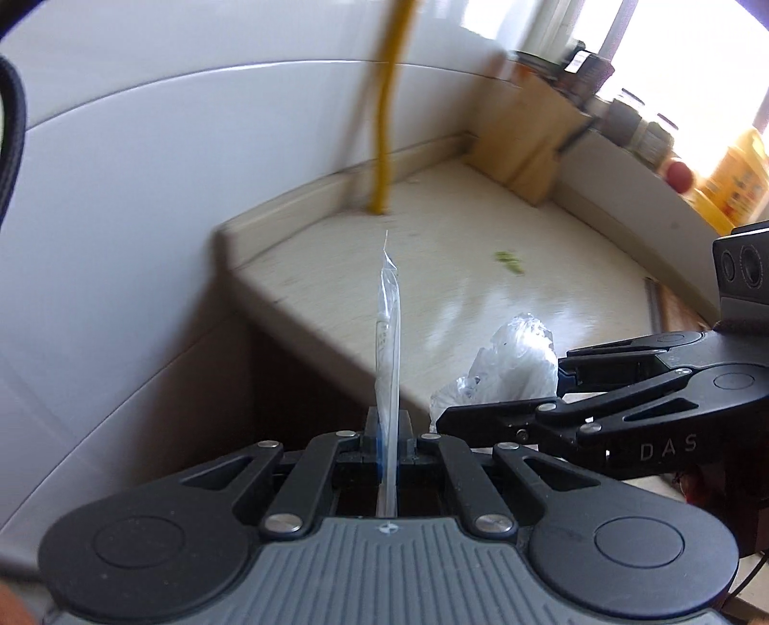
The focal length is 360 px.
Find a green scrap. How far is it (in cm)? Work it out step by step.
Position in the image: (510, 261)
Opposite edges: (498, 251), (524, 273)
Apparent size = √((524 - 498)² + (273 - 251)²) = 34 px
Real size ≈ 3.9 cm
Distance from the camera = focal length · real size / apparent size = 360 · 3.9 / 34 = 41.3 cm
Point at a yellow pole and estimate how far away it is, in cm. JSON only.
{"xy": [385, 120], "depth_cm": 32.4}
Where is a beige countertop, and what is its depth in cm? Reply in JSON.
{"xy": [457, 269], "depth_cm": 36.0}
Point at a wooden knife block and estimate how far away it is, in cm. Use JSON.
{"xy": [524, 135], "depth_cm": 49.0}
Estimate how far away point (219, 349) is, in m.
0.352
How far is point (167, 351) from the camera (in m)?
0.280
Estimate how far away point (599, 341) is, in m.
0.351
